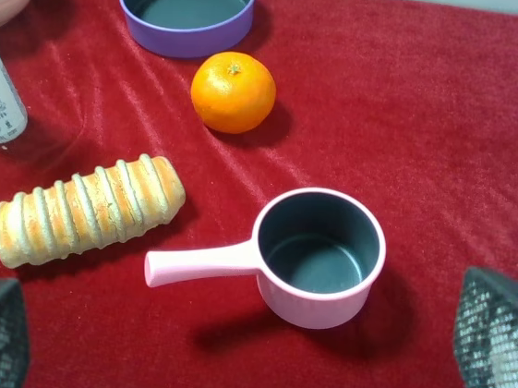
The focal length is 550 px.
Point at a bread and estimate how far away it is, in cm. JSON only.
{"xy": [108, 206], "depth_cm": 40.2}
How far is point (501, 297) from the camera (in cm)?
9.6
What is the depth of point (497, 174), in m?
0.466
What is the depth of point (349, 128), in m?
0.502
